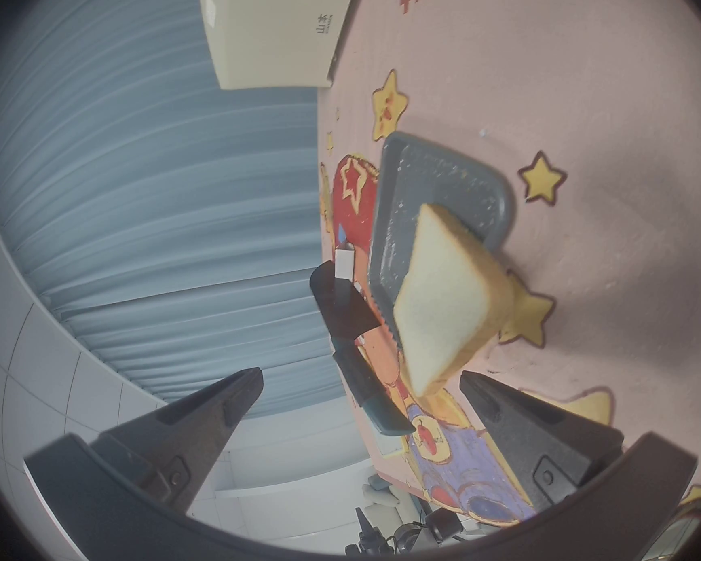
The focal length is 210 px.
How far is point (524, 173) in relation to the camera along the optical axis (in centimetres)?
6.0

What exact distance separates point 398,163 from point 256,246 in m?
1.041

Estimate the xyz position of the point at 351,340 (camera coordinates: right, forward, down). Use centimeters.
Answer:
(0.1, 23.0, 6.7)

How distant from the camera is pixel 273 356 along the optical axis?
5.914 ft

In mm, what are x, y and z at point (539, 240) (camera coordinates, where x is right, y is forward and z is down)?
(73, 63, -15)

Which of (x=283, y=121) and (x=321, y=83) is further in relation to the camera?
(x=283, y=121)

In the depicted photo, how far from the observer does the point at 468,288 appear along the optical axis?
0.222ft

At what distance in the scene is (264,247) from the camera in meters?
1.054

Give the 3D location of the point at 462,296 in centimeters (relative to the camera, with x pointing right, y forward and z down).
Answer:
(4.1, 7.2, 0.6)

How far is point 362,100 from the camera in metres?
0.167

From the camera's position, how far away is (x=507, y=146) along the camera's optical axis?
0.206 feet

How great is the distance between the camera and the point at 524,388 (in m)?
0.077

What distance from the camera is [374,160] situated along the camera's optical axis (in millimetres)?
177

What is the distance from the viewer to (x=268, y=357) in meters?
1.790

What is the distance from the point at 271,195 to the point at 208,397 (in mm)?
951

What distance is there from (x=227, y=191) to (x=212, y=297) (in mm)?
658

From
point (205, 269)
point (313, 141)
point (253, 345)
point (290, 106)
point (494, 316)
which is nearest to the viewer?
point (494, 316)

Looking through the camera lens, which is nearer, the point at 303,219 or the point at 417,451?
the point at 417,451

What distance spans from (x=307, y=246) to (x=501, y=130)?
112.9 centimetres

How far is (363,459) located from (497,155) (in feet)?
13.520

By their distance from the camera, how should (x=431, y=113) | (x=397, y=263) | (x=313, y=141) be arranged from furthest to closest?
(x=313, y=141)
(x=397, y=263)
(x=431, y=113)

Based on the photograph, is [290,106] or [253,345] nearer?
[290,106]

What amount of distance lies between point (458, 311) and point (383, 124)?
0.159 meters
